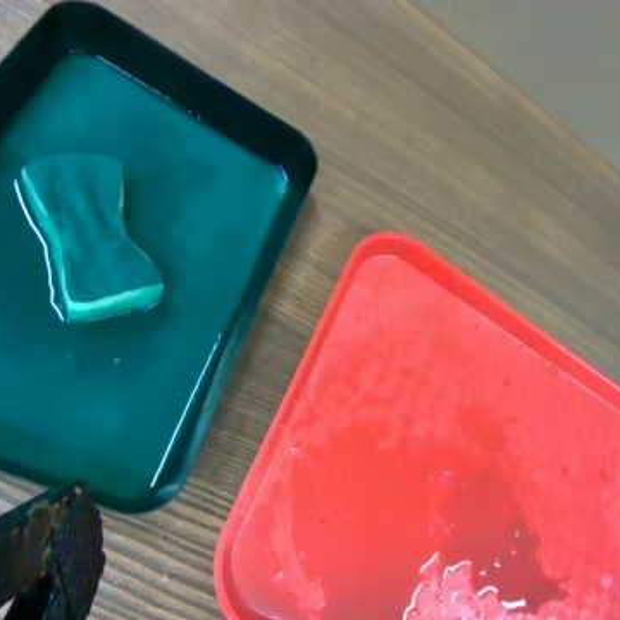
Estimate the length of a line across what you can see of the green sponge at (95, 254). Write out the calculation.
Actual span ≈ 9.6 cm
Edges: (64, 154), (114, 313)
Span in the image = √((114 − 64)² + (313 − 154)²) = 167 px
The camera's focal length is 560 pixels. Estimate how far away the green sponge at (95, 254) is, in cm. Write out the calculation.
Depth = focal length × actual span ÷ span in the image = 560 × 9.6 ÷ 167 = 32.2 cm
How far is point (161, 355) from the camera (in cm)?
34.1
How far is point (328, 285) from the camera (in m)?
0.419
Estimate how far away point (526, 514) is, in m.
0.448
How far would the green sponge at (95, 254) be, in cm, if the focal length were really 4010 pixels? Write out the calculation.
Depth = focal length × actual span ÷ span in the image = 4010 × 9.6 ÷ 167 = 230.5 cm
